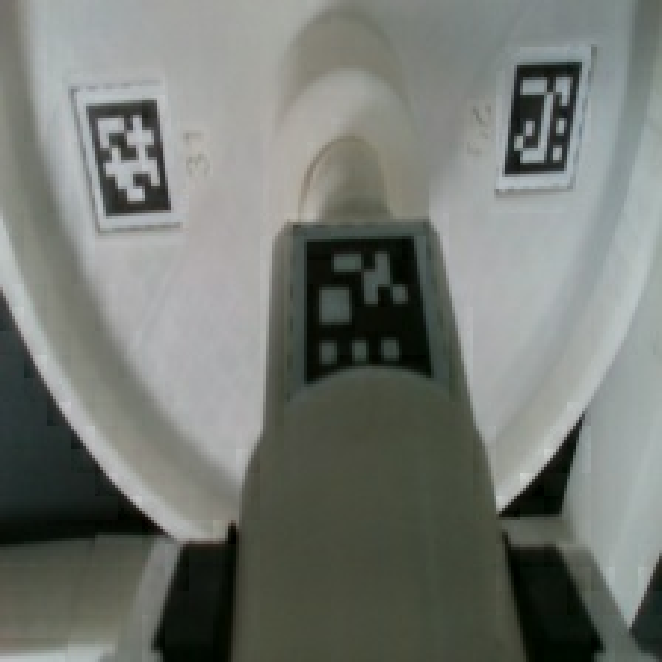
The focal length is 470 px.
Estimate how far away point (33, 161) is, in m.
0.135
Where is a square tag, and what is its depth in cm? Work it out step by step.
Pixel: (545, 99)
Opposite edges: (506, 115), (583, 123)
Size in pixels = √((583 - 506)² + (123 - 115)²) = 77 px
Physical size ≈ 2.5 cm
Distance from the camera = focal length · physical size / size in pixels = 470 · 2.5 / 77 = 15.3 cm
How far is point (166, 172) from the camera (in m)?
0.144
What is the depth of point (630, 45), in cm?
14.1
